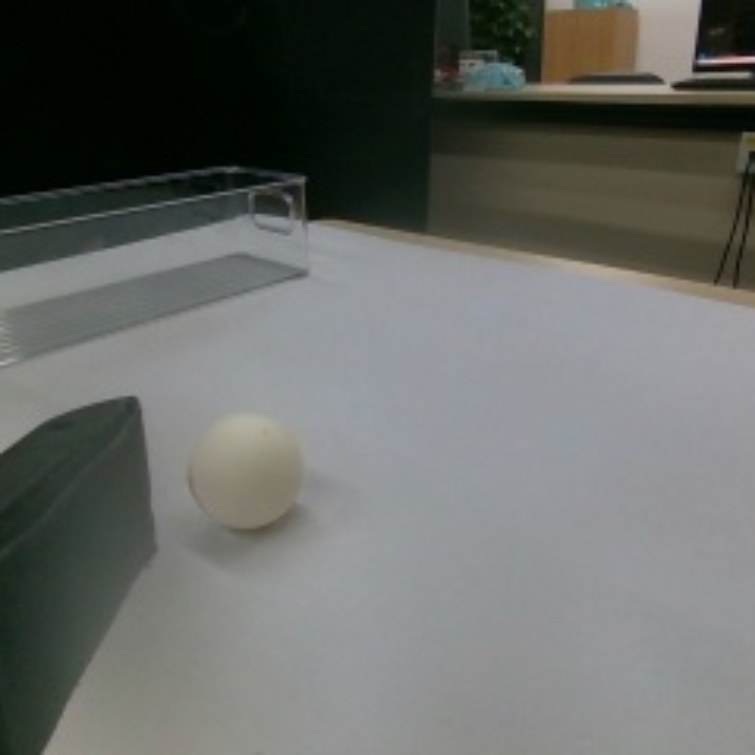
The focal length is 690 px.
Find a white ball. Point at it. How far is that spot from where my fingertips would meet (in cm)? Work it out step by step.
Where the fingertips would meet: pixel (462, 417), depth ≈ 11.2 cm
White ball: pixel (243, 467), depth ≈ 22.2 cm
Forward = object depth - fingertip depth = 22.2 - 11.2 = 11.0 cm
Right of the fingertips ≈ -6.2 cm
Down from the fingertips ≈ 2.3 cm
Straight-line distance = √(forward² + right² + down²) = √(11.0² + (-6.2)² + 2.3²) = 12.8 cm
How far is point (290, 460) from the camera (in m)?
0.231
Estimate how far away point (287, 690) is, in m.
0.180
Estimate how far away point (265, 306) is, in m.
0.461
